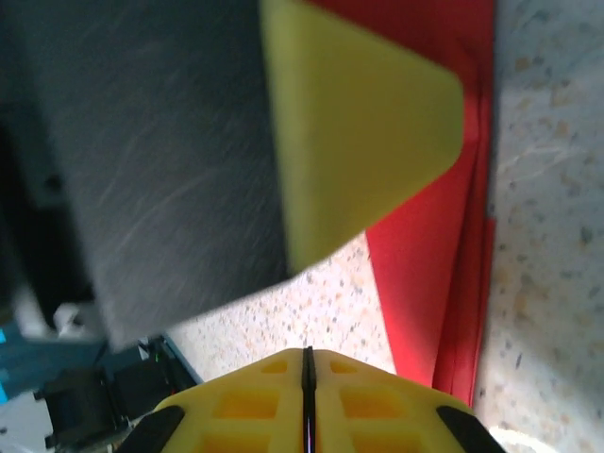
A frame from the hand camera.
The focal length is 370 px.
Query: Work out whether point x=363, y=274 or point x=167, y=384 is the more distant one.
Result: Point x=167, y=384.
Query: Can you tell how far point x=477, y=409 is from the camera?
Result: 0.103m.
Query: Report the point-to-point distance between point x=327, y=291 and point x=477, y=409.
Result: 0.065m.
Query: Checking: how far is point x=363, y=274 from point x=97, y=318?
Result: 0.083m.
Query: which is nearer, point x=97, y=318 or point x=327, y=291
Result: Point x=97, y=318.
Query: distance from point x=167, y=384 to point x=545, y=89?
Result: 0.473m.
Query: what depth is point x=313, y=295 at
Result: 0.157m.
